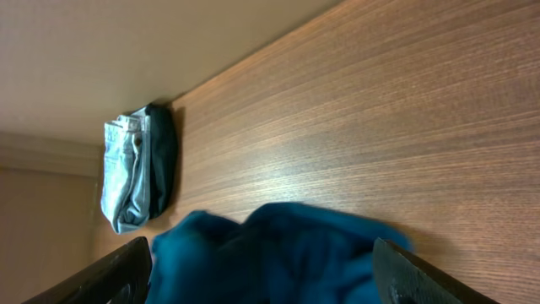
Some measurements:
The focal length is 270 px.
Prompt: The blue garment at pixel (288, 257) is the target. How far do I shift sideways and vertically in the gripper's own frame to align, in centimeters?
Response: right: 2.4, then down: 18.2

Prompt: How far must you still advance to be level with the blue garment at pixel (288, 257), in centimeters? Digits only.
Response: 17.5

